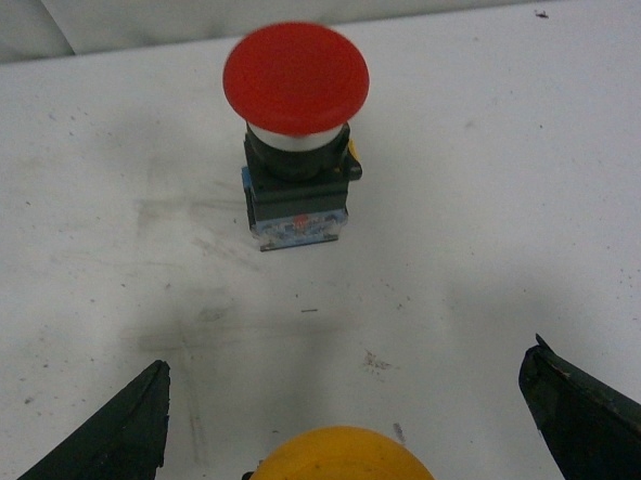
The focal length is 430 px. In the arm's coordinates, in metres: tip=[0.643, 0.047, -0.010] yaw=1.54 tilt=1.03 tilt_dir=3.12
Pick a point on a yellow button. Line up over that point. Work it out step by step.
Yellow button: pixel (343, 479)
Going straight down, the gripper lands at: (317, 406)
Error right in the image: about 0.000 m
Error up in the image: about -0.026 m
Image right, in the arm's axes = (cos(yaw), sin(yaw)) = (cos(1.54), sin(1.54)) = (0.031, 1.000)
Image up, in the arm's axes = (-sin(yaw), cos(yaw)) = (-1.000, 0.031)
Move = error right * image right + error up * image up = 0.000 * (0.031, 1.000) + (-0.026) * (-1.000, 0.031) = (0.026, -0.001) m
Goal = tip + move = (0.643, 0.047) + (0.026, -0.001) = (0.669, 0.046) m
Distance to move = sqrt(0.026^2 + (-0.001)^2) = 0.026 m
Lined up to begin with (within 0.02 m)? 0.026 >= 0.02, so no
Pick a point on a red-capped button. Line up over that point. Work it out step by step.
Red-capped button: pixel (296, 76)
Going straight down, the gripper lands at: (317, 406)
Error right in the image: about -0.008 m
Error up in the image: about 0.067 m
Image right, in the arm's axes = (cos(yaw), sin(yaw)) = (cos(1.54), sin(1.54)) = (0.031, 1.000)
Image up, in the arm's axes = (-sin(yaw), cos(yaw)) = (-1.000, 0.031)
Move = error right * image right + error up * image up = -0.008 * (0.031, 1.000) + 0.067 * (-1.000, 0.031) = (-0.067, -0.006) m
Goal = tip + move = (0.643, 0.047) + (-0.067, -0.006) = (0.576, 0.041) m
Distance to move = sqrt((-0.067)^2 + (-0.006)^2) = 0.067 m
Lined up to begin with (within 0.02 m)? 0.067 >= 0.02, so no
